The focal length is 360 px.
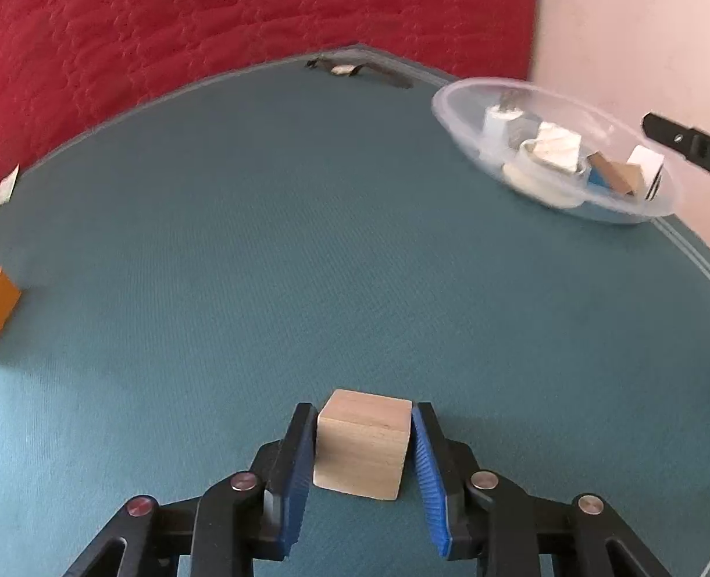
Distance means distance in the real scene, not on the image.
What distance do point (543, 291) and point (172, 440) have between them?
0.618ft

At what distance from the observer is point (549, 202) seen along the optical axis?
207 millimetres

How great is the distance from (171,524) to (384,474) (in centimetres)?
6.8

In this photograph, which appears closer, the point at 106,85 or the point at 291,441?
the point at 291,441

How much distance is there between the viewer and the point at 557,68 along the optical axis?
0.678 meters

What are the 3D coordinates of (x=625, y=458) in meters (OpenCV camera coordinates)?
(0.115, 0.069, 0.108)

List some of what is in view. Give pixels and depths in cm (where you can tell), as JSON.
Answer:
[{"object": "light wooden cube", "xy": [363, 449], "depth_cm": 10.4}, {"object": "bowl", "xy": [459, 112]}, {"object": "teal table mat", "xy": [261, 272], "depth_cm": 18.3}]

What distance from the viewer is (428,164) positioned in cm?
24.8

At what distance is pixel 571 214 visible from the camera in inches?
8.32

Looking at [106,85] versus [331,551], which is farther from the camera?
[106,85]

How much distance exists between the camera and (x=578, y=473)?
4.24 inches

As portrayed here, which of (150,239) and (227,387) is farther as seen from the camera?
(150,239)

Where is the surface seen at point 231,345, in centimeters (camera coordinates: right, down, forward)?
(-5.6, 2.5, 15.5)

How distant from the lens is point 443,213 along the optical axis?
209 millimetres

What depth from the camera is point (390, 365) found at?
145 mm

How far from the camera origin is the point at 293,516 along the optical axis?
0.069m

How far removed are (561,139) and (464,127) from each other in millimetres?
66

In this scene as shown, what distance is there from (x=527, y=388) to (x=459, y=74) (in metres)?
0.760
